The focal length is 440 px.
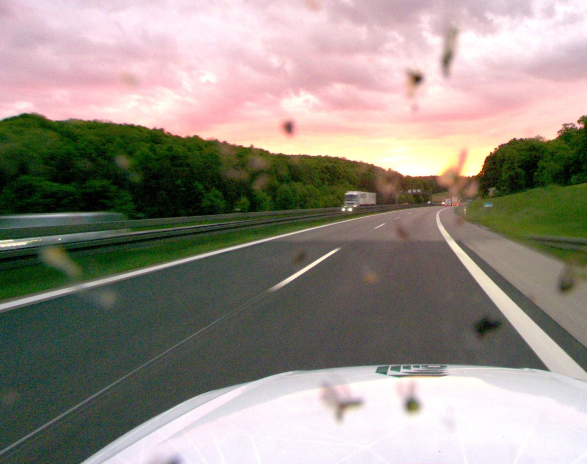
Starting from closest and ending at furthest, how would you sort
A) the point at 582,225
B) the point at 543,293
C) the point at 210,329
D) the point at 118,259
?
the point at 210,329 < the point at 543,293 < the point at 118,259 < the point at 582,225

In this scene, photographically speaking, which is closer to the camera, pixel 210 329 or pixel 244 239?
pixel 210 329

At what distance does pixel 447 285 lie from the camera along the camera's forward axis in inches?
303

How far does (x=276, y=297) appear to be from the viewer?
778 centimetres

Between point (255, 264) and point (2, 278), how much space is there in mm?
4890

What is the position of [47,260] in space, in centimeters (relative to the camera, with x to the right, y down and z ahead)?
(-461, 50, 1026)

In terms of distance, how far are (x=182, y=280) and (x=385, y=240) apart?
32.2ft

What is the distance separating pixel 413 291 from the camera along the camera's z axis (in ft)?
24.4

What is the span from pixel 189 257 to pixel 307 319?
344 inches

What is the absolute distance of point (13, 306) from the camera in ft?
27.7

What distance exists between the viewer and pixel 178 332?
6.07 m

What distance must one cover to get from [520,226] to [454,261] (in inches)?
366

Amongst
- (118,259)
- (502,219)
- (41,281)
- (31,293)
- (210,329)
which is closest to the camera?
(210,329)

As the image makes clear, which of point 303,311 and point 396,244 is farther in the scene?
point 396,244

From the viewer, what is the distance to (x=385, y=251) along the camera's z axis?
13604 millimetres

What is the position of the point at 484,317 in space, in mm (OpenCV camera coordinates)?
(2589, 1167, 5583)

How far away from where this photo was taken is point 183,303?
25.4ft

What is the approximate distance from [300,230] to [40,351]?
20.1 metres

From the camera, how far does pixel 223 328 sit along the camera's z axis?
240 inches

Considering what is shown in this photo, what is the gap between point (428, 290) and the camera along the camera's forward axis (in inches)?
291

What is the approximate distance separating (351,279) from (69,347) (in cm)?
482

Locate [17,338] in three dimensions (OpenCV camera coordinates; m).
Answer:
(-3.15, 1.23, 6.43)
